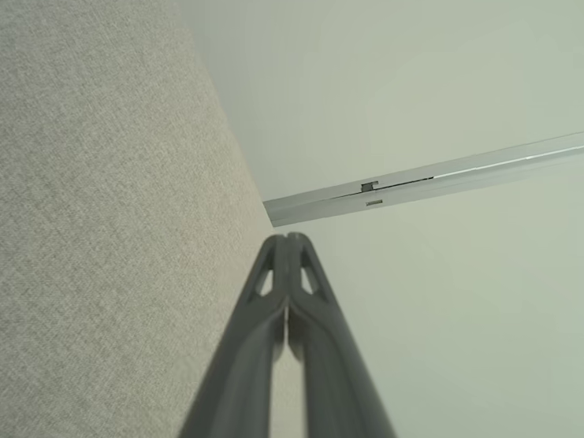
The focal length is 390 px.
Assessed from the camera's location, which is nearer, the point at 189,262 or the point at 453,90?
the point at 189,262

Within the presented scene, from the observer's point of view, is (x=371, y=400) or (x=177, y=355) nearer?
(x=371, y=400)

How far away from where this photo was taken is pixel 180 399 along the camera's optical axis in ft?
0.76

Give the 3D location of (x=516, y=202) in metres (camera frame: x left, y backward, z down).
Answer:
(-0.420, -0.732, -0.032)

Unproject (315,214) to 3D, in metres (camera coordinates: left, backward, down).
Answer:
(-0.051, -0.824, -0.009)

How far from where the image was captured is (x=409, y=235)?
2.684 feet

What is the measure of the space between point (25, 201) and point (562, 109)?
754 millimetres

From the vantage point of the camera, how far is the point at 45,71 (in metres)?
0.18

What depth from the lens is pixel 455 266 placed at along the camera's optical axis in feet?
2.70

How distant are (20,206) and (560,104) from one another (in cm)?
75.3

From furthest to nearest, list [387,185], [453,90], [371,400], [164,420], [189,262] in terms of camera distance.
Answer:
[387,185], [453,90], [189,262], [164,420], [371,400]

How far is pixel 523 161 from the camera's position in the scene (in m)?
0.69

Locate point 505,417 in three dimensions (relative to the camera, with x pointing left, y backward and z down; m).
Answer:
(-0.539, -0.968, 0.503)

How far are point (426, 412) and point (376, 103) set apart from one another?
2.643 ft

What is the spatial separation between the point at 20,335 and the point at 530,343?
98.8 cm

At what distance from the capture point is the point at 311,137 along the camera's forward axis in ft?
2.45

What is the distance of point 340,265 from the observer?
34.79 inches

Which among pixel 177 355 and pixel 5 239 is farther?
pixel 177 355

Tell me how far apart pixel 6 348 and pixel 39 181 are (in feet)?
0.24

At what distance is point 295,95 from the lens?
704 millimetres

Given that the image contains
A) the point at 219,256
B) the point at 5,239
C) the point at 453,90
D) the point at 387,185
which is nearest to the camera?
the point at 5,239

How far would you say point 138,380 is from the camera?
0.20 meters

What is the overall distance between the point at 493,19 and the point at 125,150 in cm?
60.8
